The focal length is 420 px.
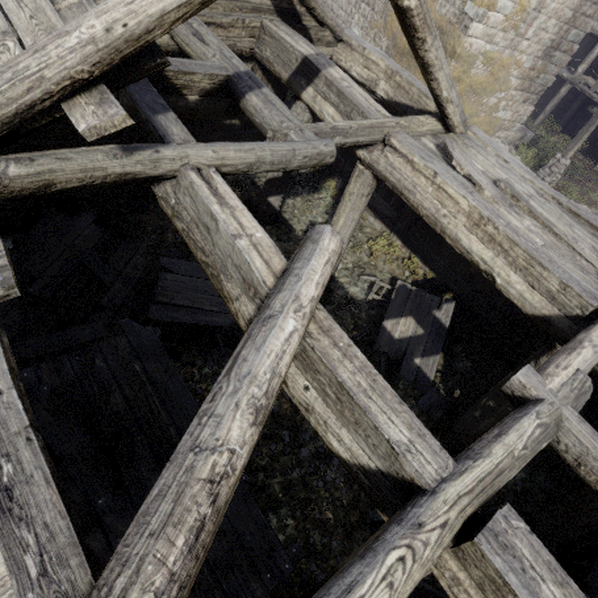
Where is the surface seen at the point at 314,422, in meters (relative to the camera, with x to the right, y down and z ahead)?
(0.16, 1.19, 4.07)

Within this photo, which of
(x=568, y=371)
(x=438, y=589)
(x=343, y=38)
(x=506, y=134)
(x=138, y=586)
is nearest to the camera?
(x=138, y=586)

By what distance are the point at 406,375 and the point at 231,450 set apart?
288 inches

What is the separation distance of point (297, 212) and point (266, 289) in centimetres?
826

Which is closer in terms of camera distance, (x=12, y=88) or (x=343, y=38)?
(x=12, y=88)

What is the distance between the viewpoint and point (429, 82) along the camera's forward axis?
22.9 ft

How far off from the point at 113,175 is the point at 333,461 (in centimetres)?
623

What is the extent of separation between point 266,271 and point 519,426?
9.26ft

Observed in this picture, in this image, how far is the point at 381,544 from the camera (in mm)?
2801

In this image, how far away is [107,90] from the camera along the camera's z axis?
4.09 metres

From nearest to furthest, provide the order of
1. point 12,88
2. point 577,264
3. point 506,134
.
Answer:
point 12,88 → point 577,264 → point 506,134

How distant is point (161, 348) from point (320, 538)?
4252mm

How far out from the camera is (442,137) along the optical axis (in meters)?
8.12

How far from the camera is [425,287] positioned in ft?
35.2

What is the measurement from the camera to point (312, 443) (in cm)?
831

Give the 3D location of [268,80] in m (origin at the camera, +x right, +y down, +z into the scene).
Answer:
(-0.74, -5.57, 10.76)

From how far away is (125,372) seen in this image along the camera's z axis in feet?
21.1

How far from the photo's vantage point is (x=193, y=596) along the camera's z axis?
4.86 m

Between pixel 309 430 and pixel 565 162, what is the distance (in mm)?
15812

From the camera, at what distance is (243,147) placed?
5537 mm

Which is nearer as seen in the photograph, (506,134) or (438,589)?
(438,589)

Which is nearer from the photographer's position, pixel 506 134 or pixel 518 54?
pixel 518 54

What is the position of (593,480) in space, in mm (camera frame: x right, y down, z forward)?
(2807, 1729, 3820)
